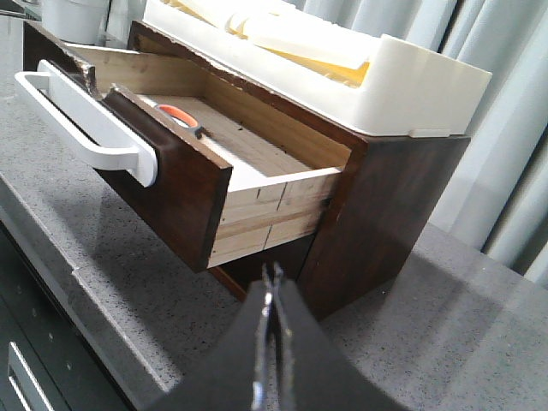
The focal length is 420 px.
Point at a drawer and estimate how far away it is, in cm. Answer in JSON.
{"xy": [238, 192], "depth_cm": 26.6}
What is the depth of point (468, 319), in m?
0.544
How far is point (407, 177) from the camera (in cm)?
41.8
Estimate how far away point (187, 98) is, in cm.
56.7
